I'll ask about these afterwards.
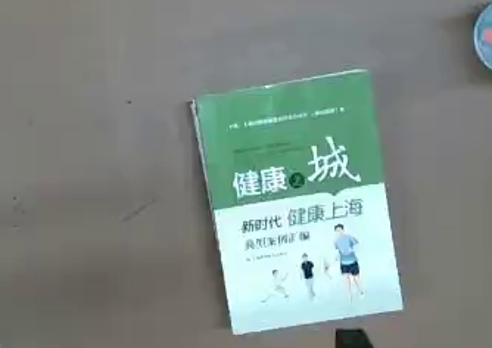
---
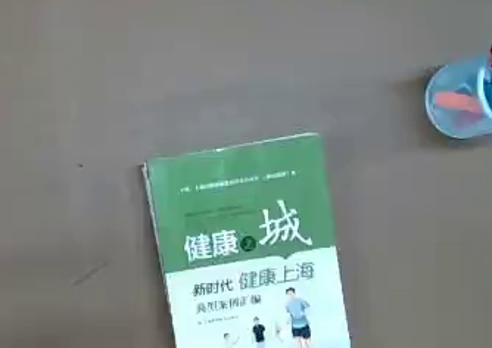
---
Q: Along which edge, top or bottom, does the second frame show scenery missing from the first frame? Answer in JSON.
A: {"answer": "top"}
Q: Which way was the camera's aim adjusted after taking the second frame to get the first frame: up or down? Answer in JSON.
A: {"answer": "down"}
